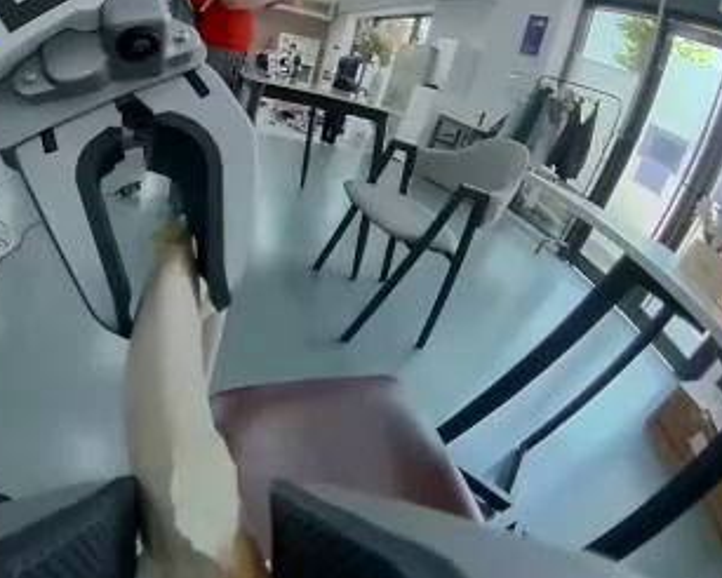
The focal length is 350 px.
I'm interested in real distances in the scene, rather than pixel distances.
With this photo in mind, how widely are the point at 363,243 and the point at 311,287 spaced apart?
0.335 meters

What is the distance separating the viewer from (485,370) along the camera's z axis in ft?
5.239

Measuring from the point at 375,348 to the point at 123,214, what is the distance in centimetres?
138.0

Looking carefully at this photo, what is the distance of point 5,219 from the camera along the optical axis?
1.097 metres

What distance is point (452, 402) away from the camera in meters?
1.335

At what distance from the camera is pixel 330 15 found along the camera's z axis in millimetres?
5786

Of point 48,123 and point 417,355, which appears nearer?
point 48,123

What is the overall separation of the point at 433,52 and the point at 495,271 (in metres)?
3.847

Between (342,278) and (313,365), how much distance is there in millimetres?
619

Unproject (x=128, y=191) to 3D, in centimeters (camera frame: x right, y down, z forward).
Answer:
(-128.2, -60.1, 170.0)

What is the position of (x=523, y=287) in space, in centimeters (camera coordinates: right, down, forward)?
(115.6, -1.6, 265.9)

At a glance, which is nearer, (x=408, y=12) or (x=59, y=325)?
(x=59, y=325)

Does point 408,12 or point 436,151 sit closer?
point 436,151

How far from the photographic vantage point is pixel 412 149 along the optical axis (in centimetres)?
149.8

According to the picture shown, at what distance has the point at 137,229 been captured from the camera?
1439mm

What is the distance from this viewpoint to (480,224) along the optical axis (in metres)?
1.190

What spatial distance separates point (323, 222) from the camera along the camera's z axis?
7.222ft

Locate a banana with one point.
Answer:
[179,417]
